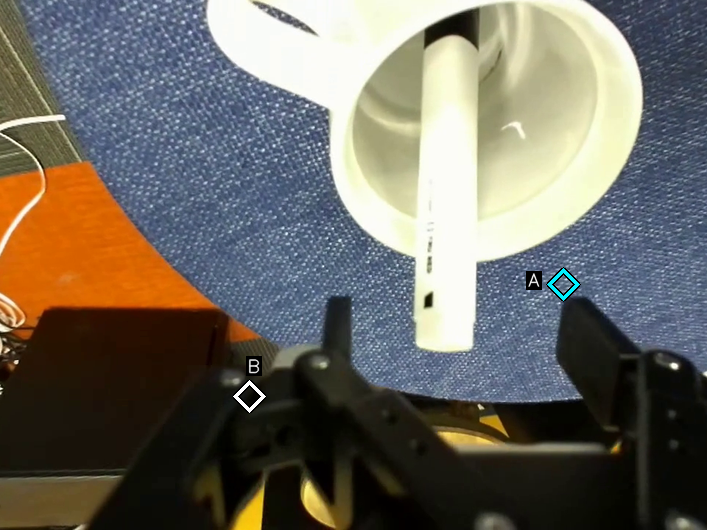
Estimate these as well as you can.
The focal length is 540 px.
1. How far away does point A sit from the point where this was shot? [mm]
About 365 millimeters
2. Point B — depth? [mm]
About 110 millimeters
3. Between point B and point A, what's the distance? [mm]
About 303 millimeters
